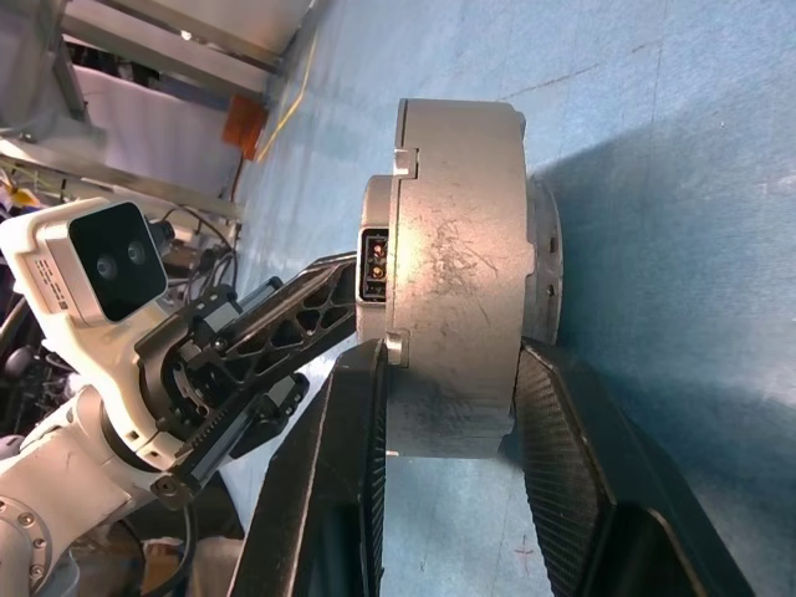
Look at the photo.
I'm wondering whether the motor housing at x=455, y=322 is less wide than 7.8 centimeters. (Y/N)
Y

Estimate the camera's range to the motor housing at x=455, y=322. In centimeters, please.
9.1 centimeters

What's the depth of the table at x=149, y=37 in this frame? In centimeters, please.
88.9 centimeters

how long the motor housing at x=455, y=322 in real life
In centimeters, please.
7.8 centimeters

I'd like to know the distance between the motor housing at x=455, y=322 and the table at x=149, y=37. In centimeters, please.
104.2 centimeters

